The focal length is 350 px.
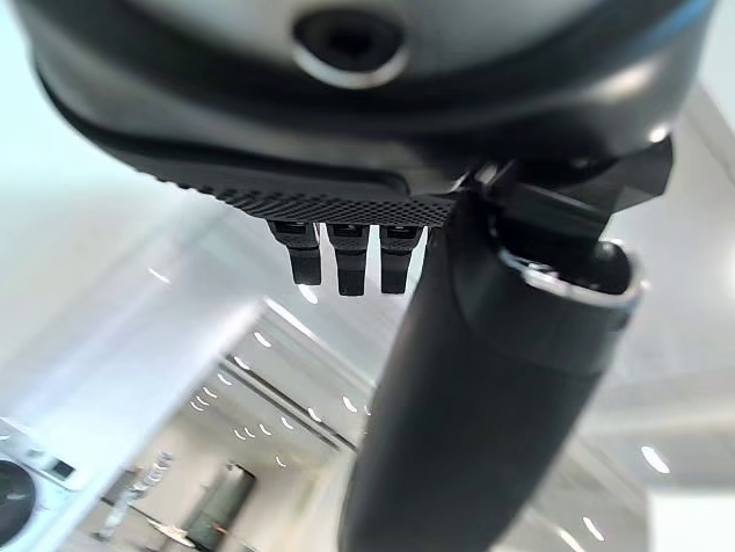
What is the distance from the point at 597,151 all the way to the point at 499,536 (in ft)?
0.294

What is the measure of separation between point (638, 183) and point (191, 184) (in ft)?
0.274

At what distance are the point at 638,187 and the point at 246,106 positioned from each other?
0.066m

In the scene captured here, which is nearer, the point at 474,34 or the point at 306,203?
the point at 474,34

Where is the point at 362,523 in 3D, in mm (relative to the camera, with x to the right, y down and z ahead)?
(-1, 64, 89)

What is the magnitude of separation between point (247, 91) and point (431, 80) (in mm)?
28

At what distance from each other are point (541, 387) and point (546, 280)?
0.076 ft

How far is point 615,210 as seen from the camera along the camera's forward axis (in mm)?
61

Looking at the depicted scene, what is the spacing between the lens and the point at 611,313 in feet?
0.217

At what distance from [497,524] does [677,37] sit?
10.1 centimetres

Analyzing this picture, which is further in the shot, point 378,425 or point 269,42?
point 378,425

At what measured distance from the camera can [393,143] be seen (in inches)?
2.40

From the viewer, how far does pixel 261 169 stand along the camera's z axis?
0.067 metres

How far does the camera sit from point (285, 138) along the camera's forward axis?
0.201 feet

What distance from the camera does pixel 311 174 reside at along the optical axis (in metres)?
0.067

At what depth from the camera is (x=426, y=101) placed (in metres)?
0.056

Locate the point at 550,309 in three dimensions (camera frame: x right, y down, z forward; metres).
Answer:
(0.034, 0.006, 0.064)

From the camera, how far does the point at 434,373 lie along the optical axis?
2.81 inches

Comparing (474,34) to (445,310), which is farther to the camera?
(445,310)

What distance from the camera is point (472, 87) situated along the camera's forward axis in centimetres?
5.4

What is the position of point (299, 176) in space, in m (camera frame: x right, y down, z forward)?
(-0.013, -0.019, 0.068)
